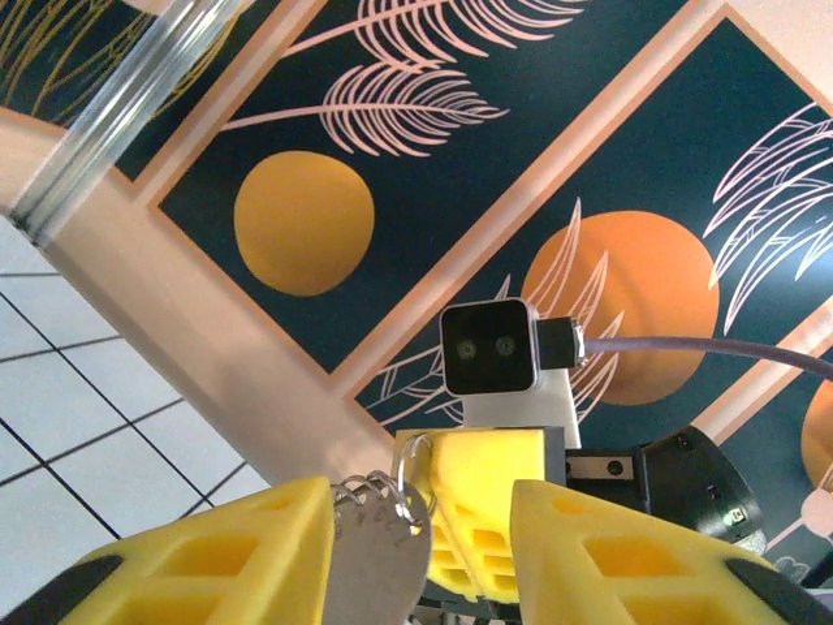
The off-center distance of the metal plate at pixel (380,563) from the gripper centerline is 1 centimetre left.
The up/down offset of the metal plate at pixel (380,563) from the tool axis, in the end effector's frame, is 5 centimetres down.
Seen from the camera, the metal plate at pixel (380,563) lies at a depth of 15 centimetres.
